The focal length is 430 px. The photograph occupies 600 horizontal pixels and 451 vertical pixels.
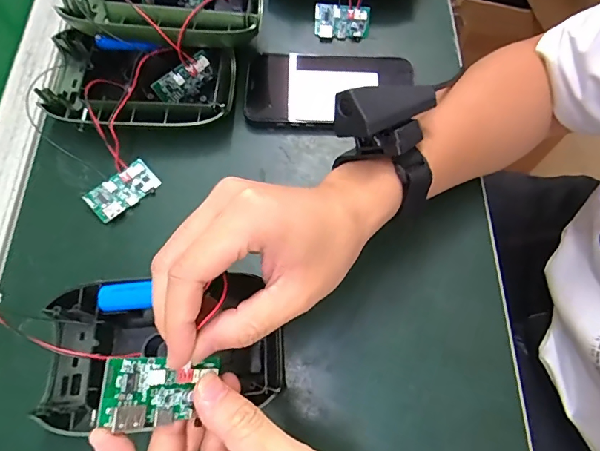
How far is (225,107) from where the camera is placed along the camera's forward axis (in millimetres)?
376

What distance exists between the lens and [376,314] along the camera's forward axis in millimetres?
335

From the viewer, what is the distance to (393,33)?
438 millimetres

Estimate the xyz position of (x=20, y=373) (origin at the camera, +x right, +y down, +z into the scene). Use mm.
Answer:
(-201, 106, 343)

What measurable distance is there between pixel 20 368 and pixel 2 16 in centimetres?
93.4

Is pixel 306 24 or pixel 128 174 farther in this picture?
pixel 306 24

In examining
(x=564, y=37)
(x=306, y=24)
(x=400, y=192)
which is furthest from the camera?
(x=306, y=24)

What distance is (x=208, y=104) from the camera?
14.75 inches

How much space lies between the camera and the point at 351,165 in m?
0.296

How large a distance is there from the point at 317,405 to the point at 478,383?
0.399 feet

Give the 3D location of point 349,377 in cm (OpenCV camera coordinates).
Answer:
(3.8, 11.4, 32.9)

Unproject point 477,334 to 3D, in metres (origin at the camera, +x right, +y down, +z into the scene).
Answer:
(0.140, 0.085, 0.331)

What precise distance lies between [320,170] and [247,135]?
0.077m

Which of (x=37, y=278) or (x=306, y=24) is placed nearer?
(x=37, y=278)

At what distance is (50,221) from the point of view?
386mm

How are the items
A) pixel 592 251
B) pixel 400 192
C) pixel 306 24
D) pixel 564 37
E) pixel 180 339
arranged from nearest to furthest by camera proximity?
pixel 180 339, pixel 400 192, pixel 564 37, pixel 592 251, pixel 306 24

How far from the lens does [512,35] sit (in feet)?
2.283

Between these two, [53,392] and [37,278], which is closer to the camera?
[53,392]

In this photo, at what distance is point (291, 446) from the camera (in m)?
0.216

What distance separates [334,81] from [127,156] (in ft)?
1.065

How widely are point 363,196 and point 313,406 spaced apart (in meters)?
0.160

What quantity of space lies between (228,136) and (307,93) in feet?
0.875

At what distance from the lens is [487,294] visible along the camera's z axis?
1.129 ft
